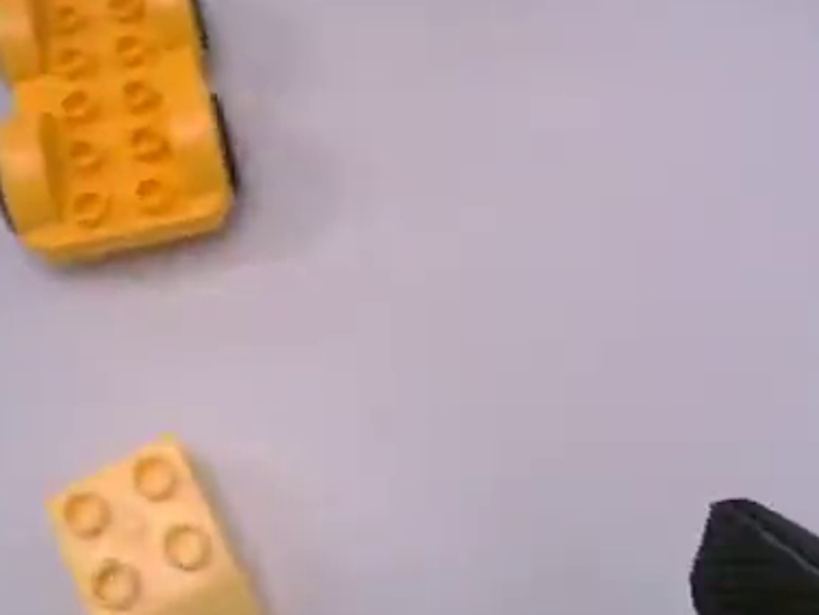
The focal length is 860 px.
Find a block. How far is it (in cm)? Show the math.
Position in the image: (179, 613)
Edges: (87, 614), (226, 543)
Size in pixels = sqrt((226 - 87)^2 + (614 - 543)^2) = 156 px
True size ≈ 3.2 cm
Depth = focal length * true size / size in pixels = 860 * 3.2 / 156 = 17.6 cm
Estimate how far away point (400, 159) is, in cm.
24.2
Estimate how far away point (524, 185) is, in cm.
23.6
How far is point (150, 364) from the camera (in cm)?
21.8
